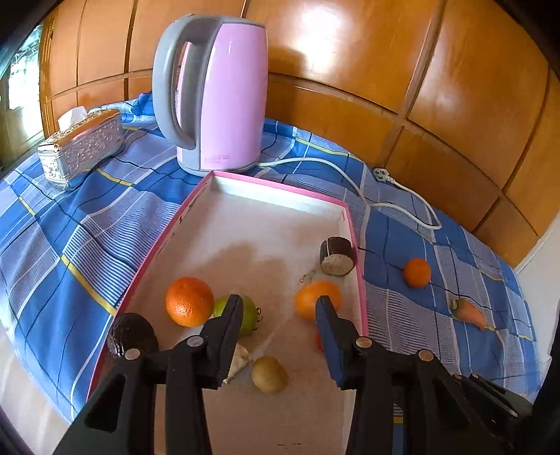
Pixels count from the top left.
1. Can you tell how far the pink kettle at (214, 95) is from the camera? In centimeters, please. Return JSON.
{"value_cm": 21.1}
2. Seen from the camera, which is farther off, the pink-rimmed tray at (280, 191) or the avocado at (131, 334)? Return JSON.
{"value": "pink-rimmed tray"}
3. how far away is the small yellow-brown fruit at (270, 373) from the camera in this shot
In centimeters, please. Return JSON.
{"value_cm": 12.3}
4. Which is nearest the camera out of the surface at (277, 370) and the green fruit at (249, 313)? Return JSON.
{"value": "surface at (277, 370)"}
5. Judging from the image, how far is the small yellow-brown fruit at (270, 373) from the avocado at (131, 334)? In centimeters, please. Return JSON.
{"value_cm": 9.6}
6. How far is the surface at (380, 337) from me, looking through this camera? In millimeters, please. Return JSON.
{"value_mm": 183}
